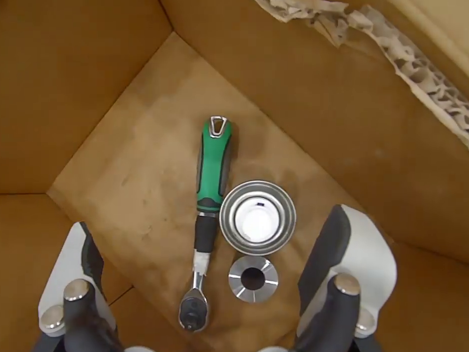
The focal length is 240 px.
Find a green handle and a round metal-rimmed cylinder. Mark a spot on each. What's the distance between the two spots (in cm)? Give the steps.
Green handle: at (214, 160), depth ≈ 21.7 cm
Round metal-rimmed cylinder: at (258, 217), depth ≈ 19.8 cm
Gap in the image plane ≈ 6.1 cm
Depth gap = 21.7 − 19.8 = 1.9 cm
Straight-line distance = √(gap in the image plane² + depth gap²) = √(6.1² + 1.9²) = 6.4 cm
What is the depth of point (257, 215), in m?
0.198
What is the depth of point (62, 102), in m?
0.202
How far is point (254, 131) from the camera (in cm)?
24.1
